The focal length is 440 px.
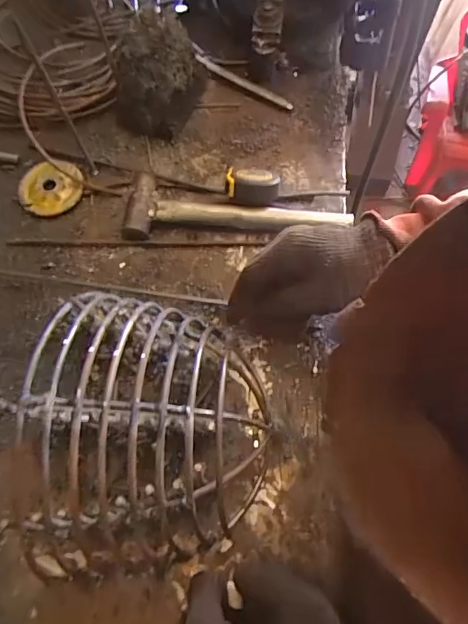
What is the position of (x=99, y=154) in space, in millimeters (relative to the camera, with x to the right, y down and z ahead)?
(-162, -189, 531)

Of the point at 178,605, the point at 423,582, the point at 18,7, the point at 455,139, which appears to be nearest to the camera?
the point at 423,582

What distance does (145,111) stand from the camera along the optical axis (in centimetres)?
50.1

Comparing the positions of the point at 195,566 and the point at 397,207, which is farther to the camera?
the point at 397,207

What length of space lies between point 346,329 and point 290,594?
222mm

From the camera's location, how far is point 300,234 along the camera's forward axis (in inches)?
14.67

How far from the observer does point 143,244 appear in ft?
1.592

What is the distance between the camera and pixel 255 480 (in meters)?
0.392

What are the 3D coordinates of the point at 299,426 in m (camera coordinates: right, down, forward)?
(0.061, 0.106, 0.410)

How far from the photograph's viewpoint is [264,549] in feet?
1.212

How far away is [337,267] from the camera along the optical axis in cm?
36.8

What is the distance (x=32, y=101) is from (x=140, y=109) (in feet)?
0.454

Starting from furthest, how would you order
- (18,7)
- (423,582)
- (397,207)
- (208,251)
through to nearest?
1. (397,207)
2. (18,7)
3. (208,251)
4. (423,582)

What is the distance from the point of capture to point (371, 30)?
2.245ft

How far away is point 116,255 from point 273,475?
0.279 meters

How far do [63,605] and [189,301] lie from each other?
280 mm

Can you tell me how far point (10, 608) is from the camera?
0.350 meters

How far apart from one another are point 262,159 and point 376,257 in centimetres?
22.8

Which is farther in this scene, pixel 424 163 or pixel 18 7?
pixel 424 163

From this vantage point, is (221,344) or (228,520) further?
(221,344)

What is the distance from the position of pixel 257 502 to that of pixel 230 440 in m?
0.058

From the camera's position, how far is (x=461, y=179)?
1.405 meters

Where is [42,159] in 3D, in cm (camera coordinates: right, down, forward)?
(-22.3, -17.8, 51.3)
